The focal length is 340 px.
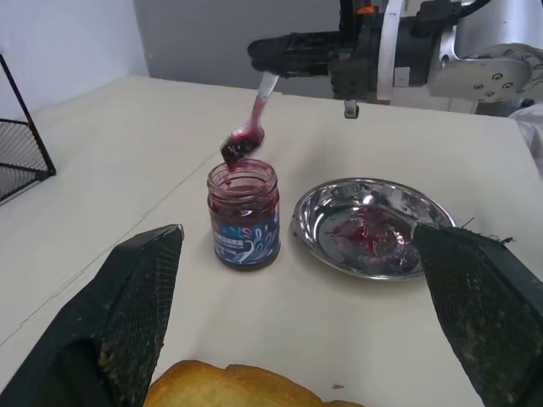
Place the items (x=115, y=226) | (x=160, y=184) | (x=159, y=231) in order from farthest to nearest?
(x=160, y=184) → (x=115, y=226) → (x=159, y=231)

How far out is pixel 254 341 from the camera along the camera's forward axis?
229 mm

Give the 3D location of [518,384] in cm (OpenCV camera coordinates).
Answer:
(4.5, 3.3, 6.1)

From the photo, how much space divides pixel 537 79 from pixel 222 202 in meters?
0.221

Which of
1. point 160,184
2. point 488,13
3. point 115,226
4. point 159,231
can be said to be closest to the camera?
point 159,231

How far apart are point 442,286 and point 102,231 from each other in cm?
31.9

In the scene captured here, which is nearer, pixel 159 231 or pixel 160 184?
pixel 159 231

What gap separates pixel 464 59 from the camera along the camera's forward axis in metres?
0.207

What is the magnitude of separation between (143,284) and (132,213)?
30.0 centimetres

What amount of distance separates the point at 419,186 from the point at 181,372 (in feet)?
1.028

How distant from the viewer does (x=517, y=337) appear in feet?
0.197

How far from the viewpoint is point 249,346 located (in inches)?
8.89

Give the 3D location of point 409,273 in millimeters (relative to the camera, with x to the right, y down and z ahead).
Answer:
(106, 51, 256)

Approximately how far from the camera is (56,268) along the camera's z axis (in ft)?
0.946

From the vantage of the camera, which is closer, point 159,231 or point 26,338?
point 159,231

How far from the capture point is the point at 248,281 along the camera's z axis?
0.272 meters

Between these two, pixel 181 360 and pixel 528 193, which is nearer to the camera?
pixel 181 360

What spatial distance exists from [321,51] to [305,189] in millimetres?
164

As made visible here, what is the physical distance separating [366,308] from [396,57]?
0.180 metres

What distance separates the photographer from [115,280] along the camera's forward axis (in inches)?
2.59

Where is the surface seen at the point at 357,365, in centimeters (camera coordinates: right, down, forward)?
(5.6, 10.2, 21.3)

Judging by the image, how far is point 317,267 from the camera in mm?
283

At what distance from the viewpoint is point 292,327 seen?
237mm
